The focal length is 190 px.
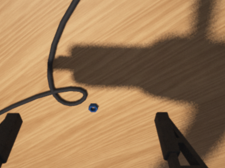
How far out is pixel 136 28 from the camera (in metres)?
0.168

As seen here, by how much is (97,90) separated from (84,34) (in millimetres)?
65

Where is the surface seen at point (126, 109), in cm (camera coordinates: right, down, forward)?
(1.7, 3.0, 23.0)

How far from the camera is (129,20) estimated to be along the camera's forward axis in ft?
0.536

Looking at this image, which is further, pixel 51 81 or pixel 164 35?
pixel 51 81

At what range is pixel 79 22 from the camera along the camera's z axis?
0.538 ft

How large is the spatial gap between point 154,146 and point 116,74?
5.52 inches

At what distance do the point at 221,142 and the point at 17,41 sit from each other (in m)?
0.289

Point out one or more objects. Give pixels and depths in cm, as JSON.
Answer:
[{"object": "nut", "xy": [93, 109], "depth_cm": 22.7}]

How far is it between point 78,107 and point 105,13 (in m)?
0.115

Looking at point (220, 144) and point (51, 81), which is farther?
point (220, 144)

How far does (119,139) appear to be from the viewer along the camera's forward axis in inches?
10.56

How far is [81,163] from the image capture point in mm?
305

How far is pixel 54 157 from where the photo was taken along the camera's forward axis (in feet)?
0.964

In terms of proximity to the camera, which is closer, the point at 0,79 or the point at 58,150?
the point at 0,79

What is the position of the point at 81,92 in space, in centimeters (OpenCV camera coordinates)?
(-3.3, 0.9, 20.6)

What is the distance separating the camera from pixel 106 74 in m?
0.199

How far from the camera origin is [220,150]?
288mm
